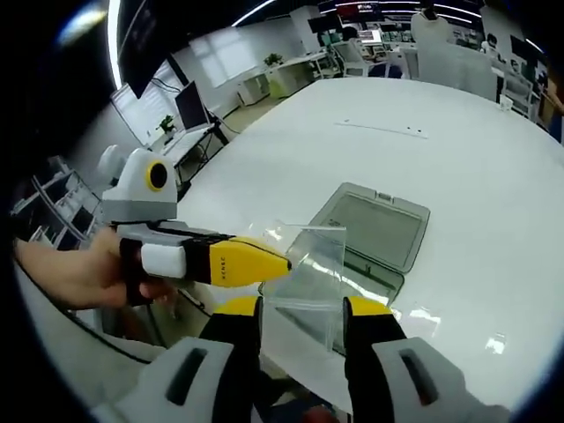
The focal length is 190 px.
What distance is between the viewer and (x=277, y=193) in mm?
422

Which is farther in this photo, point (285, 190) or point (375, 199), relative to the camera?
point (285, 190)

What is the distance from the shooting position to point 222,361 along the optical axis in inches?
1.69

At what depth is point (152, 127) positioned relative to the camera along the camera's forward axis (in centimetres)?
258.7

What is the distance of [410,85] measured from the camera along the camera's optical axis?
1.994ft

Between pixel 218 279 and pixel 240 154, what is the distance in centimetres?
61.0

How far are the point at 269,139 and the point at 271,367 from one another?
644 millimetres

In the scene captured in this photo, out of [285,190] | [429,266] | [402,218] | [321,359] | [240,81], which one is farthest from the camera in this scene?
[240,81]

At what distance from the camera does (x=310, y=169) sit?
43.2 centimetres

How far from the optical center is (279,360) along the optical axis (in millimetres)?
207

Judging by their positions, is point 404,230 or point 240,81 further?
point 240,81

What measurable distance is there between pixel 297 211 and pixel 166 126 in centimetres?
270.7

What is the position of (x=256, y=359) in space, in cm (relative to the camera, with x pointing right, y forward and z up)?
(-1.5, 5.3, -5.4)

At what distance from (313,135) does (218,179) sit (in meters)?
0.342

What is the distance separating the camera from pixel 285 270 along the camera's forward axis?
0.111m

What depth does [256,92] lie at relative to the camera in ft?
12.394

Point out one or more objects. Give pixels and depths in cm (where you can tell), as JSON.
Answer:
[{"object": "grey fixture", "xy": [370, 231], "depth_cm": 26.4}, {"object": "clear divider", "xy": [304, 275]}]

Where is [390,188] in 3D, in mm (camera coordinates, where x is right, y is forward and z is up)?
(180, 320, 51)
